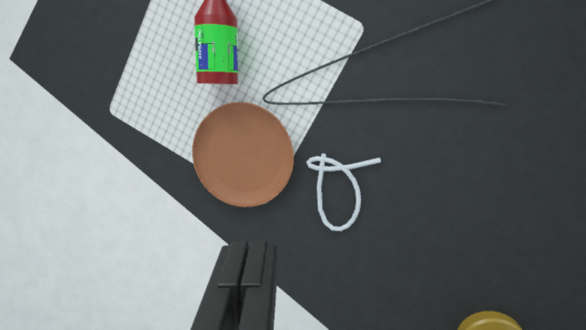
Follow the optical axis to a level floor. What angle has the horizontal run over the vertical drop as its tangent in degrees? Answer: around 16°
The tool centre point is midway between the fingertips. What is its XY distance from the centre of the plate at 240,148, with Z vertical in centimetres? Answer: around 12 centimeters
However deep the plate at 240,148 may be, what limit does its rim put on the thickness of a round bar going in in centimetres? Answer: around 15 centimeters
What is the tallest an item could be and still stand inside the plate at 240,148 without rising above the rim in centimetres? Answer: around 1 centimeter
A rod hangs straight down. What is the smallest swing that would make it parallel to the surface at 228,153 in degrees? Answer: around 90°
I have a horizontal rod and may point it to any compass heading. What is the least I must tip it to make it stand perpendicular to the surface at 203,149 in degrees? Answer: around 70°
